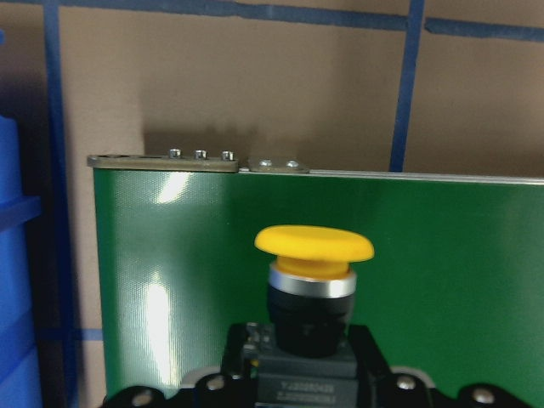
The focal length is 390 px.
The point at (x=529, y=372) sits 0.251 m from the camera.
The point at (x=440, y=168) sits 0.290 m from the camera.
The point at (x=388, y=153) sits 0.285 m from the camera.
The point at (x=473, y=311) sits 0.241 m from the camera.
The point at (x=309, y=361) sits 0.123 m from the camera.
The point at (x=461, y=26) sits 0.269 m from the camera.
